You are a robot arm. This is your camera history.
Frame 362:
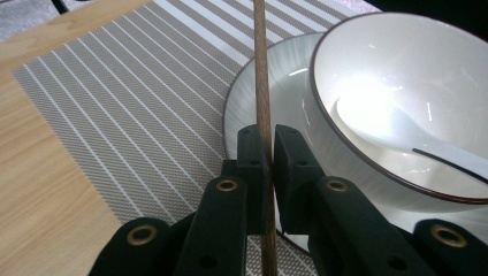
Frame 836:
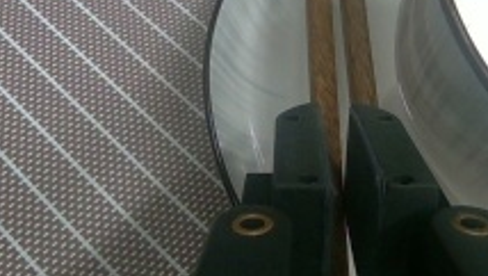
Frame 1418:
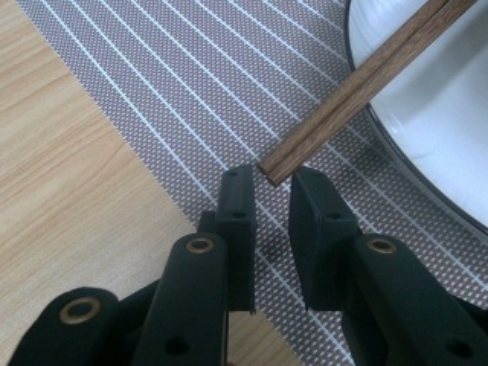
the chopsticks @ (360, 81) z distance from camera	10.0 centimetres.
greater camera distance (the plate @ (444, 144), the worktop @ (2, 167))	The worktop.
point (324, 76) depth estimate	15.0 centimetres.
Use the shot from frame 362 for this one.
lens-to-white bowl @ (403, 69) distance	15.0 centimetres.
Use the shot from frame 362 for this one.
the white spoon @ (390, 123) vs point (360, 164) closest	Point (360, 164).
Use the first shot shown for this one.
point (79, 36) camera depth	24.2 centimetres.
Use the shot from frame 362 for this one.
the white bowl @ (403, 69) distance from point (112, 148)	20.1 centimetres.
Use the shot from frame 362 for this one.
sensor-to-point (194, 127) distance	19.1 centimetres.
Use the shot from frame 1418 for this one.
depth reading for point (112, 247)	12.8 centimetres.
